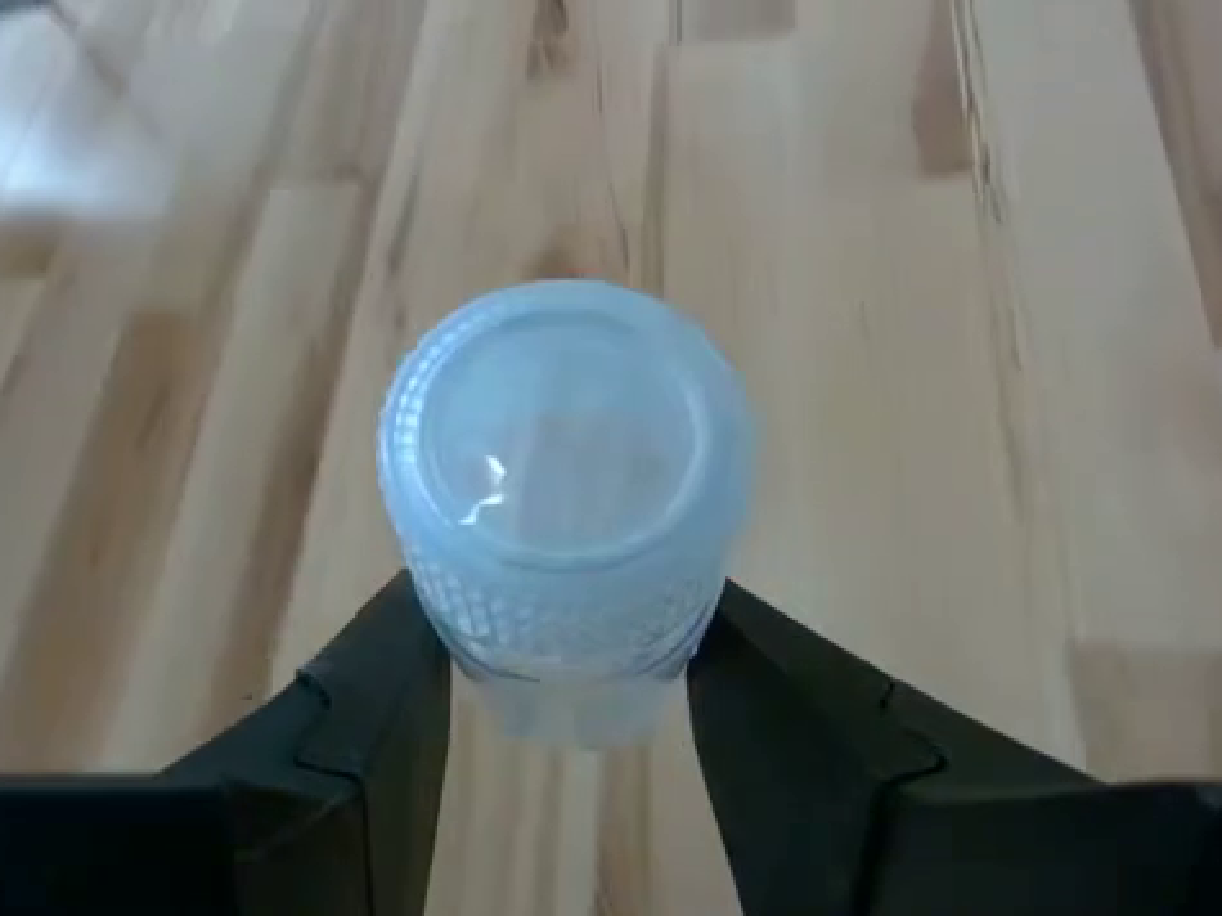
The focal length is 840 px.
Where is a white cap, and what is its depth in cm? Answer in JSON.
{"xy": [564, 423], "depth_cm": 7.7}
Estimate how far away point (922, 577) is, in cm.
18.1
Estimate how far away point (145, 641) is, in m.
0.226
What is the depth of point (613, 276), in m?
0.236
